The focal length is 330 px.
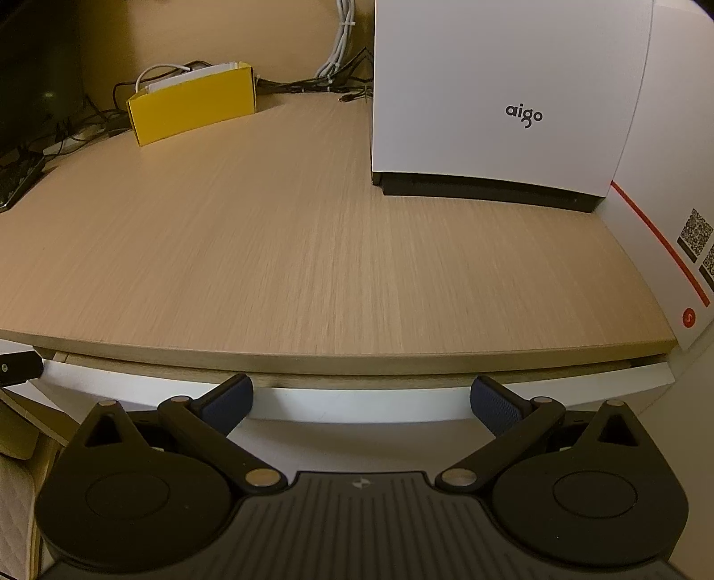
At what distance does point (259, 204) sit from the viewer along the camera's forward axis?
0.24 m

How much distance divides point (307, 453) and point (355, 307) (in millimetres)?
74

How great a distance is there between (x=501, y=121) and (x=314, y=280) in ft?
0.53

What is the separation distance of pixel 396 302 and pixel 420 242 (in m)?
0.05

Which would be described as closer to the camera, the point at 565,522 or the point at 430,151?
the point at 565,522

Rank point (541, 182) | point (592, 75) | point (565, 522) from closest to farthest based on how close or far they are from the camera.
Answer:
1. point (565, 522)
2. point (592, 75)
3. point (541, 182)

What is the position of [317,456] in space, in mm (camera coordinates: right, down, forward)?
(-16, 68, 134)

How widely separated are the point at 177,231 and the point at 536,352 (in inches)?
9.66

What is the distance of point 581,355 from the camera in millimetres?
143

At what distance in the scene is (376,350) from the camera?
147mm

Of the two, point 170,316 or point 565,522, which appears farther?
point 170,316

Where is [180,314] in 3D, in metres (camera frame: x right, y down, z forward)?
(-0.095, 0.007, 0.164)

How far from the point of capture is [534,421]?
0.07m

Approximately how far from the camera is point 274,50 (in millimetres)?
510

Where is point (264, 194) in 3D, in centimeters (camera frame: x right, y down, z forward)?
(-7.0, -8.5, 24.7)

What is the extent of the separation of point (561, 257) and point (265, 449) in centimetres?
20.8

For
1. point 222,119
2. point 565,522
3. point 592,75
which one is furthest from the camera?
point 222,119

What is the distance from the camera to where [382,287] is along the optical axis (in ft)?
0.57

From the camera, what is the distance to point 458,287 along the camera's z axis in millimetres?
171

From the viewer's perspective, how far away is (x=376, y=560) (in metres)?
0.04

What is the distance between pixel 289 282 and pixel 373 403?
8.3 centimetres

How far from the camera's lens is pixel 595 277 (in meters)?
0.17

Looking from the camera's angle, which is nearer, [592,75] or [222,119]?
[592,75]
